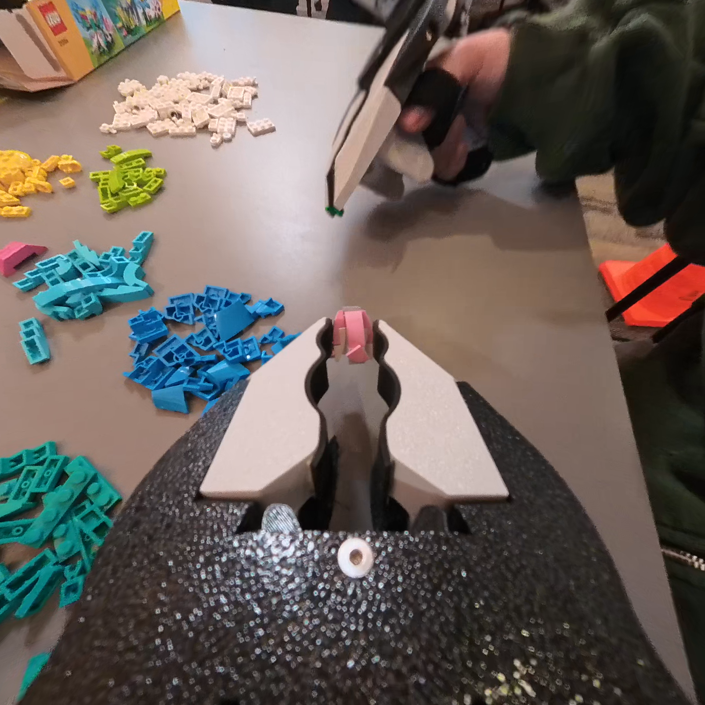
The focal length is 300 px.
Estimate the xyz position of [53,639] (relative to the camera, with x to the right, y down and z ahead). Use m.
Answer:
(-0.116, 0.112, 0.115)

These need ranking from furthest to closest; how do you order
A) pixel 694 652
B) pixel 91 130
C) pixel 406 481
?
pixel 91 130, pixel 694 652, pixel 406 481

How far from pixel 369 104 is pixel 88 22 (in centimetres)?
41.1

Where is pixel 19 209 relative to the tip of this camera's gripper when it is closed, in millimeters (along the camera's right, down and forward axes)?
(-250, -92, 70)

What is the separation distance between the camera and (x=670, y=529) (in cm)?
16.4

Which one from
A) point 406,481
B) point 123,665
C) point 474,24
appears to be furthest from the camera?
point 474,24

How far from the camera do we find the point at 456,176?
240 mm

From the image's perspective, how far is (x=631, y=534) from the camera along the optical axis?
14.1 cm

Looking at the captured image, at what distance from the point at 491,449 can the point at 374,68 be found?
9.78 inches

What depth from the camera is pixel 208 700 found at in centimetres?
3.7

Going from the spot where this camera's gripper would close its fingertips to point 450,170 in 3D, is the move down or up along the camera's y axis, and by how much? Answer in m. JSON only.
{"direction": "up", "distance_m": 0.128}

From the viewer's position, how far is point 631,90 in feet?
0.609

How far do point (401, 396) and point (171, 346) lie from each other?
150 millimetres

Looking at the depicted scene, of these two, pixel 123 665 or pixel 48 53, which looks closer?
pixel 123 665

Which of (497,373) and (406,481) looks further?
(497,373)

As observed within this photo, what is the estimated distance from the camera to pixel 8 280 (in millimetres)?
197

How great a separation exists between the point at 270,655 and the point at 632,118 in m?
0.317

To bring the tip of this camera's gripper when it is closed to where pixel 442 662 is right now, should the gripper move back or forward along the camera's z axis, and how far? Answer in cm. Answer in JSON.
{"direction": "back", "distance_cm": 11.3}

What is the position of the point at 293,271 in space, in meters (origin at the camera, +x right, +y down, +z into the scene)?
(-0.042, -0.058, 0.213)

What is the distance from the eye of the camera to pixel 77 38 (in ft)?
1.050

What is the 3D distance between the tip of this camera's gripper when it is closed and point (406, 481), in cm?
9.6

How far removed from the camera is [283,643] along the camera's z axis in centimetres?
4.1

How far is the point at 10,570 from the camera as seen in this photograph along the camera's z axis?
0.124m

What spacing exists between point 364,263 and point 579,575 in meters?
0.200

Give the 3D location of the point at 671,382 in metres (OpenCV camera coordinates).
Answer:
(0.222, 0.021, 0.206)

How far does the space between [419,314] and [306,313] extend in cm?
7.6

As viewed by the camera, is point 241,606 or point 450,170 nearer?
point 241,606
